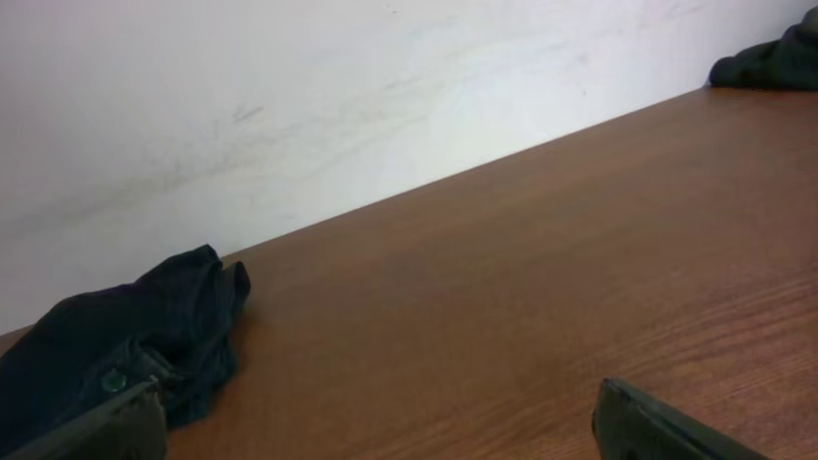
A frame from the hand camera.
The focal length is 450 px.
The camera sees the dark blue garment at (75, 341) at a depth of 16.1 inches.
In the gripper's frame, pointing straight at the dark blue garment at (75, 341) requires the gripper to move down.
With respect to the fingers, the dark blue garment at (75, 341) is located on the left.
